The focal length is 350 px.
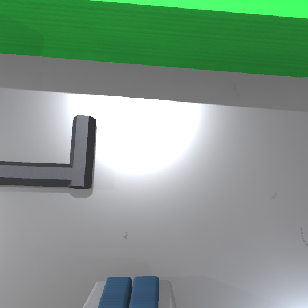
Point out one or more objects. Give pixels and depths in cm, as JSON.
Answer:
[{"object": "hex key", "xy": [37, 171], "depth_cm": 11.0}]

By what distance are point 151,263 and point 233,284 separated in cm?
2.6

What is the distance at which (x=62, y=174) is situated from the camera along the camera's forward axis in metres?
0.110

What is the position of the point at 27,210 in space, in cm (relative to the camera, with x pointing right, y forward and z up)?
(-4.0, 11.4, -1.8)

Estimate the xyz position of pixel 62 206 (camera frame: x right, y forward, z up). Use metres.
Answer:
(-0.029, 0.114, -0.017)

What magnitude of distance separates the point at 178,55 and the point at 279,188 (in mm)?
56

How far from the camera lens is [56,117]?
0.121 metres

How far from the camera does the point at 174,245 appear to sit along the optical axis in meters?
0.112

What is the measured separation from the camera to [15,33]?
11.3 centimetres

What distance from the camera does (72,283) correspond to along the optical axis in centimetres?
10.9

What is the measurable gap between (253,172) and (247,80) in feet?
0.111

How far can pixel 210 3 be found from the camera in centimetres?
9.5

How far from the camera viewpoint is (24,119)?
121 mm

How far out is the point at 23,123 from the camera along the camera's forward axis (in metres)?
0.120

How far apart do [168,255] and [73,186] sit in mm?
37
